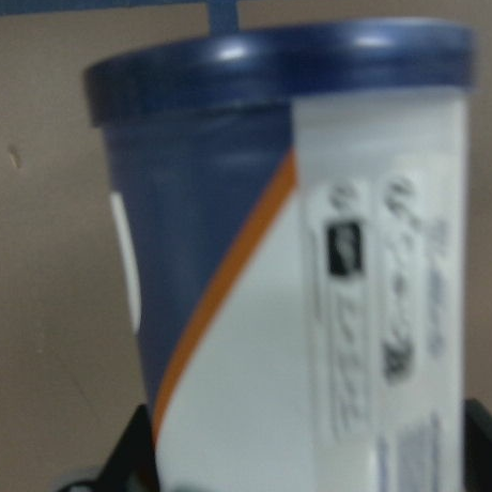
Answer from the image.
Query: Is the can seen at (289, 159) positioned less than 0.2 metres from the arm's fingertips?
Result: yep
